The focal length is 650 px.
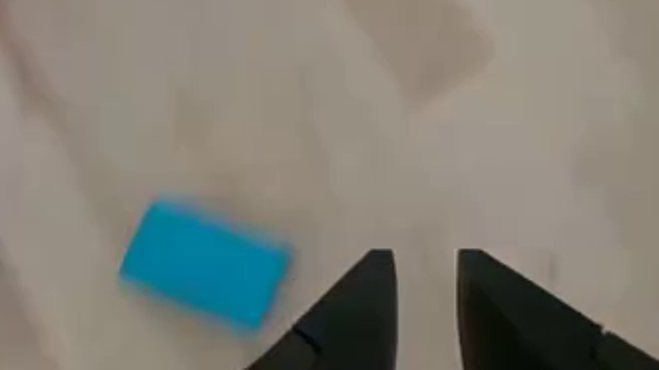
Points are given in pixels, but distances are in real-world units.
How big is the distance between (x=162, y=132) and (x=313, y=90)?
70mm

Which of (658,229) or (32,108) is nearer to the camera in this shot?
(658,229)

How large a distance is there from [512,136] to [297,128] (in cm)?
9.5

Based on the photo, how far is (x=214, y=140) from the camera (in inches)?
11.48

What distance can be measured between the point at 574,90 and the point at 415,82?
0.072 meters

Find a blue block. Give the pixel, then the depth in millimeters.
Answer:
(204, 261), 268 millimeters

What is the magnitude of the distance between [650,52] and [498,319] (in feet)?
0.822

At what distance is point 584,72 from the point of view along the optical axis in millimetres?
284

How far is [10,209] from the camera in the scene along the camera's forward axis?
293 mm

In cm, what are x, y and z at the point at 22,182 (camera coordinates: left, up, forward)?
(13.6, 0.2, 29.5)

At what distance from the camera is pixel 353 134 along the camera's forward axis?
0.288 metres

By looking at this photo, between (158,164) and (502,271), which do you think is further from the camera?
(158,164)

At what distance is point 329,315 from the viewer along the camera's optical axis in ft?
0.260

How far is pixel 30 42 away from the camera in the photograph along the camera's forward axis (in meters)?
0.305

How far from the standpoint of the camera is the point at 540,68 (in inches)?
11.26

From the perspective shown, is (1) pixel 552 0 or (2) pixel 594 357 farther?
(1) pixel 552 0

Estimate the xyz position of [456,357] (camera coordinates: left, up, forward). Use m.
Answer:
(-0.053, -0.071, 0.269)

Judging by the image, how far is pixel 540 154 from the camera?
0.919ft
